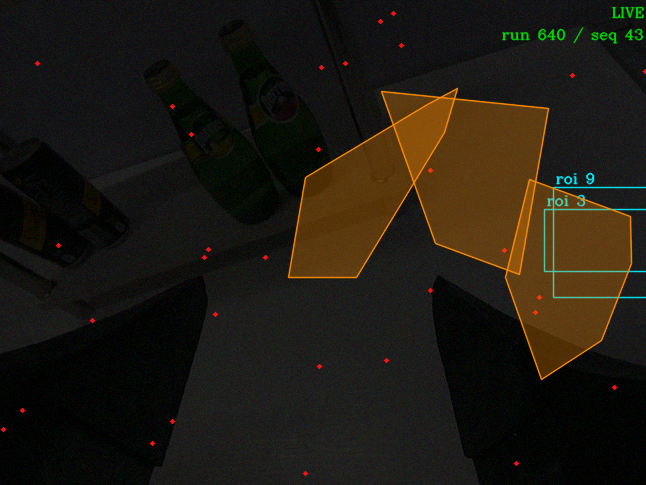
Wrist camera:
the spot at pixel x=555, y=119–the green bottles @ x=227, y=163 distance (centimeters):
39.4
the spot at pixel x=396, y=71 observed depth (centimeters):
62.5
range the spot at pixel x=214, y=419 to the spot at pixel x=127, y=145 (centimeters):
54.9
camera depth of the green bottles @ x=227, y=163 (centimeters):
38.6
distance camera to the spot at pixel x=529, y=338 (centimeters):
8.8
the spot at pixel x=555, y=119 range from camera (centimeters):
48.0
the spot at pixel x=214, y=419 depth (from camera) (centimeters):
40.2
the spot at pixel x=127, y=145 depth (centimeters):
72.8
